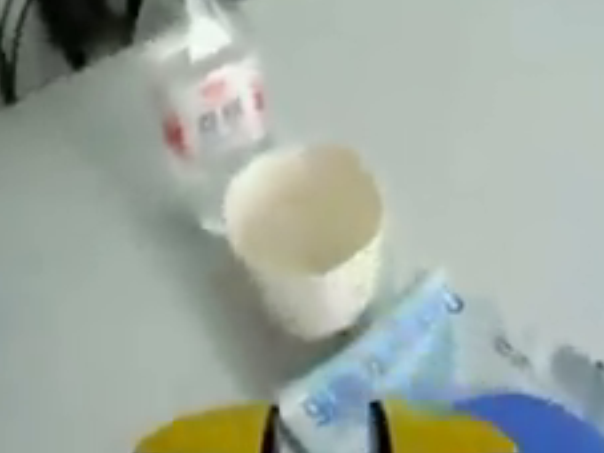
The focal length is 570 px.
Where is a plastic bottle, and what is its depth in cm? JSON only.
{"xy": [192, 43], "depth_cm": 24.7}
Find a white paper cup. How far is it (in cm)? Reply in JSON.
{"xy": [307, 211], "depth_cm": 25.4}
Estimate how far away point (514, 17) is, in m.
0.484
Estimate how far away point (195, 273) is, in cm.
30.4
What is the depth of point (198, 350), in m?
0.265
